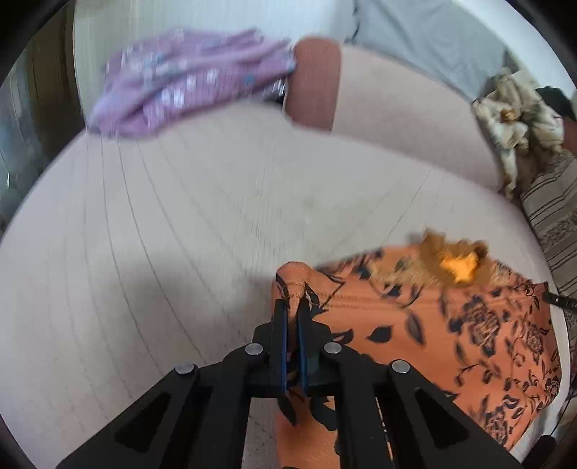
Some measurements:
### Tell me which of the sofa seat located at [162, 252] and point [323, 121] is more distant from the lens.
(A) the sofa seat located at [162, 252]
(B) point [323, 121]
(B) point [323, 121]

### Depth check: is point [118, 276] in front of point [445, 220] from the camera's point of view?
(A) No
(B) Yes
(B) Yes

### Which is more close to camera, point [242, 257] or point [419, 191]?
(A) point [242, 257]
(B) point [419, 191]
(A) point [242, 257]

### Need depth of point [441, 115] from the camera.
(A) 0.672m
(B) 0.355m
(B) 0.355m

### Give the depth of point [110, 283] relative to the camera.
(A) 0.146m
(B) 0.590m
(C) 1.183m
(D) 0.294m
(A) 0.146m

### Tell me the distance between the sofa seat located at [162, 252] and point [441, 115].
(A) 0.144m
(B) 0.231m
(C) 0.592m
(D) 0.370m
(C) 0.592m

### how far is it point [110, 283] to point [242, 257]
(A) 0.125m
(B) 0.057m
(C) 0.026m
(A) 0.125m

